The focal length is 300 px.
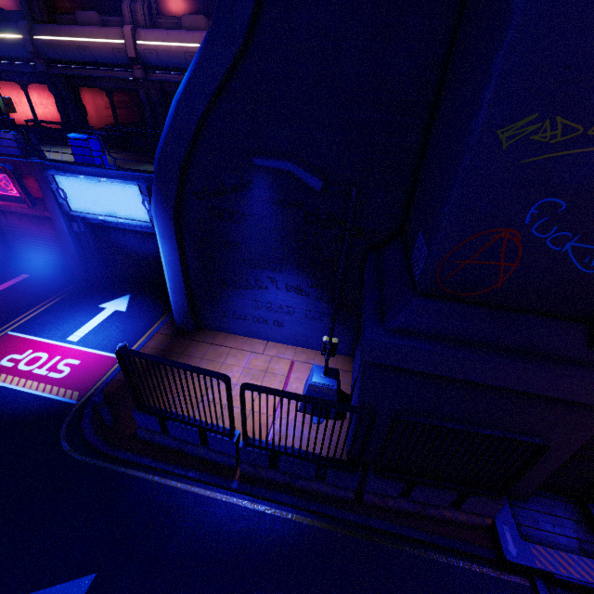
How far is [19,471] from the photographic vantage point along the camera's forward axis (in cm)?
657

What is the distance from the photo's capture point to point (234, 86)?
6.42 m

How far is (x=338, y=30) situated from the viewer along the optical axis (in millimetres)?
5574

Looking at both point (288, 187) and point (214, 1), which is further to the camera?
point (214, 1)

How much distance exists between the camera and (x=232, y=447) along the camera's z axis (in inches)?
251

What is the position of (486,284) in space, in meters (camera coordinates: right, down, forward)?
(2.90, -0.19, 4.54)

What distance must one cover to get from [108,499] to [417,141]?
9.94m

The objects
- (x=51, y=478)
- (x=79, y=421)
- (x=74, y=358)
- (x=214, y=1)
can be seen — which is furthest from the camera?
(x=214, y=1)

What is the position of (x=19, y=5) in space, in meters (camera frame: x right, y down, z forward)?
(-12.64, -13.27, 13.50)

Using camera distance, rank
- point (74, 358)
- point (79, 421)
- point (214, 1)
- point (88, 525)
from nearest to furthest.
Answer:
point (88, 525)
point (79, 421)
point (74, 358)
point (214, 1)

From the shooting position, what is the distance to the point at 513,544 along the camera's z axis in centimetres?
566

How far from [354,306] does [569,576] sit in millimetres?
6666

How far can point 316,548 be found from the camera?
5.77m

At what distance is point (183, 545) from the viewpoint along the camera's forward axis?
569 cm

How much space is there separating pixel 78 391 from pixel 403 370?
8733 mm

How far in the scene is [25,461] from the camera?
22.2 feet

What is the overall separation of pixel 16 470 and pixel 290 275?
782 centimetres

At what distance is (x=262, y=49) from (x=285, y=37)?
51 centimetres

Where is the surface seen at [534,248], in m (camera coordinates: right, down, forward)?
(3.29, -0.68, 4.12)

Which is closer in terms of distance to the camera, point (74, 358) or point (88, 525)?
point (88, 525)

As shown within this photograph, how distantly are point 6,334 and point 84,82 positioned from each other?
497 inches

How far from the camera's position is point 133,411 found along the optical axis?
21.8 ft
